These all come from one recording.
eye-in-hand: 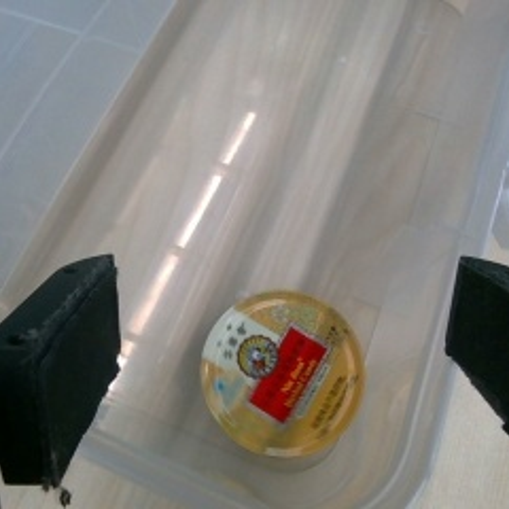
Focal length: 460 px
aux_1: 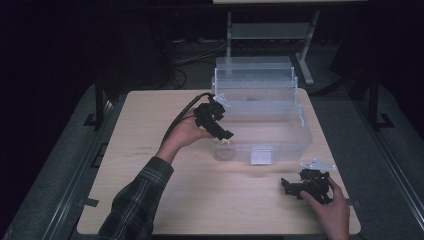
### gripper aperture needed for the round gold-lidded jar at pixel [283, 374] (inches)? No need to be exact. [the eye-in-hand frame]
3 inches

